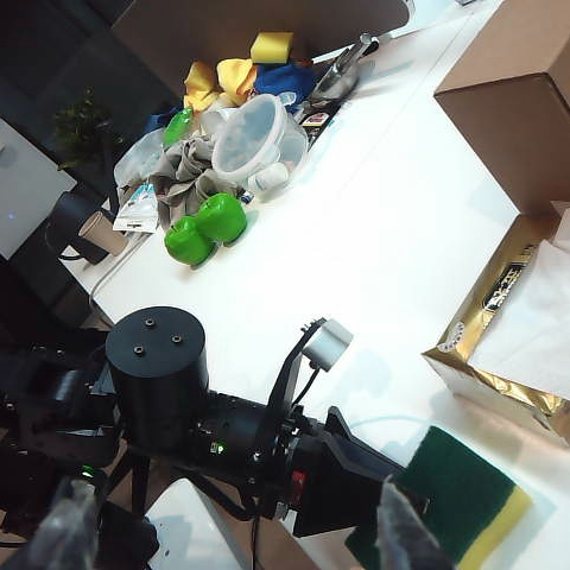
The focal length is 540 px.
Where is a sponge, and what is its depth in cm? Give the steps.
Location: (272, 46)
Opposite edges: (251, 48), (290, 48)
Span in the image = 290 - 251 = 39 px
Real span ≈ 8.0 cm
Distance = focal length · real span / span in the image = 540 · 8.0 / 39 = 110.8 cm
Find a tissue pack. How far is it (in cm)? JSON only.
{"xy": [549, 415], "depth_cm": 30.8}
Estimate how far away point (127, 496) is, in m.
2.012
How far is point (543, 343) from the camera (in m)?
0.323
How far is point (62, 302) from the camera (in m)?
3.556
